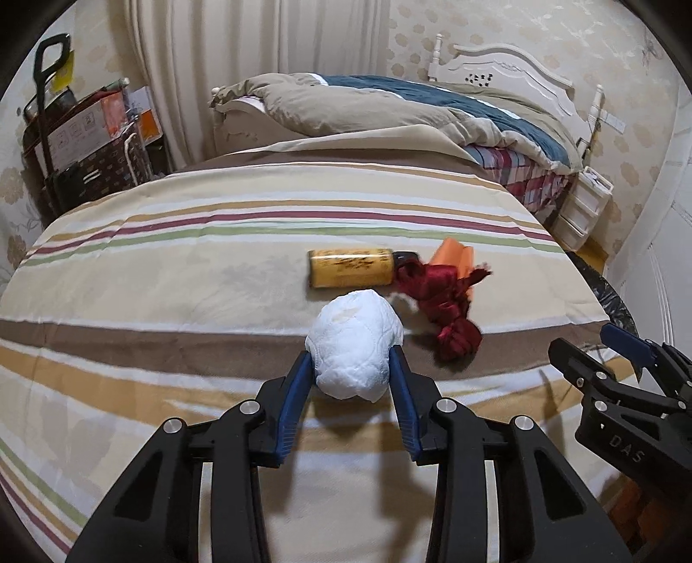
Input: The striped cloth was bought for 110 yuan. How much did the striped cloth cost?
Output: The striped cloth cost 110 yuan.
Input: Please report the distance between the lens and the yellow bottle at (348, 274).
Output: 6.0 inches or so.
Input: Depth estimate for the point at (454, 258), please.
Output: About 6.5 inches.
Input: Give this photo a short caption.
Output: Gripper holding a white wad
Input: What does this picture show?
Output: A black and blue gripper holds a crumpled white wad over a striped cloth, with a few small objects behind it and a bed in the background.
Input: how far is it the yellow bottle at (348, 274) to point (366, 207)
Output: Close to 4.0 inches.
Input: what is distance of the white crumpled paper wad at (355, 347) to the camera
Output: 4.1 inches.
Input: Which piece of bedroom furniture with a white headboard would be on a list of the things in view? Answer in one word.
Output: Bed
